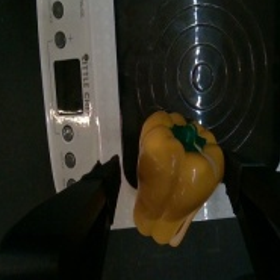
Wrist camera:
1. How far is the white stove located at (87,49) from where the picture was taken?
159 mm
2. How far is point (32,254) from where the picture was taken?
74 mm
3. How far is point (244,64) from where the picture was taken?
157 mm
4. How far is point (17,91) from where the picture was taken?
184 mm
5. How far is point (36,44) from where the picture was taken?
178 mm
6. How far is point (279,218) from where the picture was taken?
84 mm
